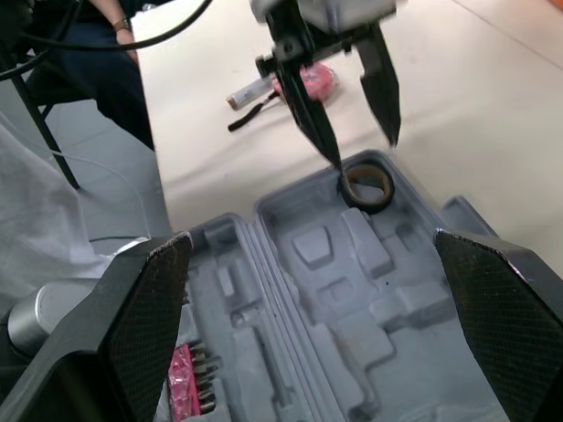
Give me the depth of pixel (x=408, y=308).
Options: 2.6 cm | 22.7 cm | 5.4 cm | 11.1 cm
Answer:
22.7 cm
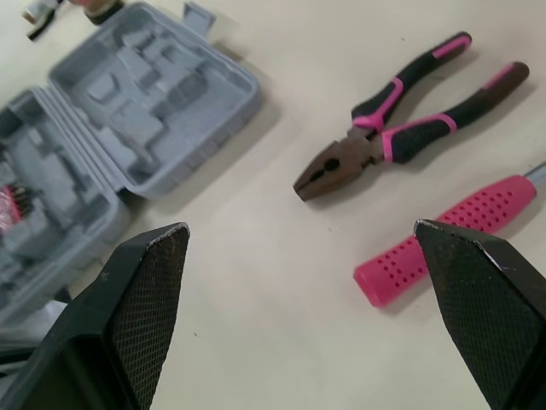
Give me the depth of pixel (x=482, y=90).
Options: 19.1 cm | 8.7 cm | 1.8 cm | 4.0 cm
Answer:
19.1 cm
